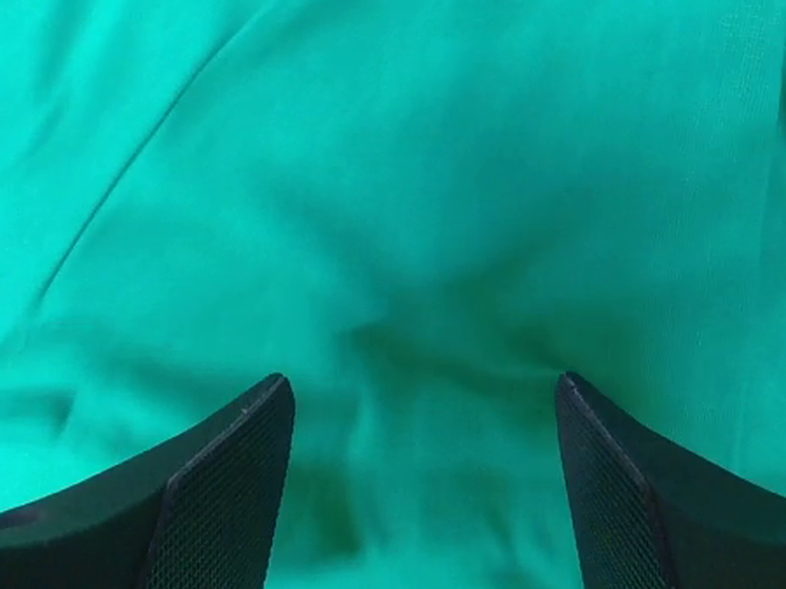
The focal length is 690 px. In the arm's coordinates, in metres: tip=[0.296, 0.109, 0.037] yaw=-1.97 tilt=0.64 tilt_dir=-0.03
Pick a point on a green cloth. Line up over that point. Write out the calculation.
Green cloth: at (421, 147)
Going straight down, the gripper lands at: (442, 361)
Offset right in the image ≈ -0.004 m
Offset up in the image ≈ 0.050 m
Image right, in the arm's axes = (cos(yaw), sin(yaw)) = (cos(-1.97), sin(-1.97)) = (-0.389, -0.921)
Image up, in the arm's axes = (-sin(yaw), cos(yaw)) = (0.921, -0.389)
Move = offset right × image right + offset up × image up = -0.004 × (-0.389, -0.921) + 0.050 × (0.921, -0.389) = (0.048, -0.016) m
New position = tip + move = (0.296, 0.109) + (0.048, -0.016) = (0.344, 0.093) m
Length of the move = √(0.048² + (-0.016)²) = 0.051 m
Already lined up (within 0.02 m)? 0.051 ≥ 0.02, so no
